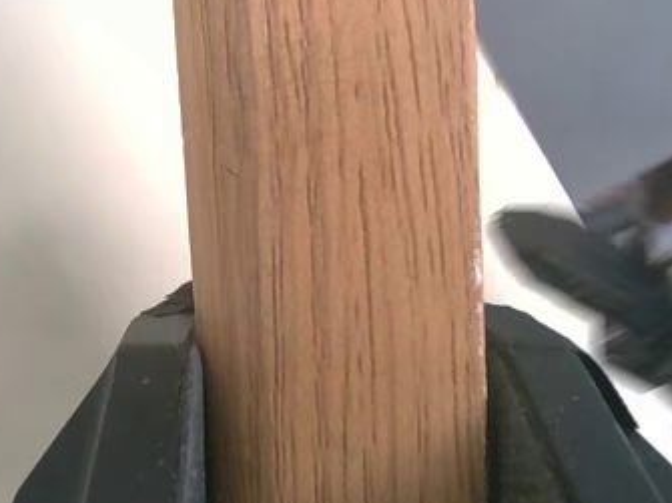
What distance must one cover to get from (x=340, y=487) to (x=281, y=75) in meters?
0.038

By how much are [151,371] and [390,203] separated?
27 millimetres

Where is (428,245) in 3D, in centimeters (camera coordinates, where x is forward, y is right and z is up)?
(7.5, 0.8, 0.1)

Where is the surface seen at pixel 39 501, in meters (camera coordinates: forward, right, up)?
(0.061, -0.024, -0.020)

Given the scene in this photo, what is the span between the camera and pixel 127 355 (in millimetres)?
76

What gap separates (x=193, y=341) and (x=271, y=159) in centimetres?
2.1

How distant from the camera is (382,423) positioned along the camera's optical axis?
0.073 meters

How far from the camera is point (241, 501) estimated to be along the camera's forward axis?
76 mm

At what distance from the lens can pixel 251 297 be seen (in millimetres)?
72

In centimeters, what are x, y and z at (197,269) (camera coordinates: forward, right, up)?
(8.1, -1.4, -0.2)

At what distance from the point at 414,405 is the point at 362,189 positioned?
0.81 inches

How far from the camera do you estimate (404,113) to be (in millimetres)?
75

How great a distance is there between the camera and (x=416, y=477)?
74mm

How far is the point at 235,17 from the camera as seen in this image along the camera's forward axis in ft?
0.241

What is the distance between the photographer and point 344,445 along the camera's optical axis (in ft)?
0.239

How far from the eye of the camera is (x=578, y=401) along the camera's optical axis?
72mm

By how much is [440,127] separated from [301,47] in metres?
0.015
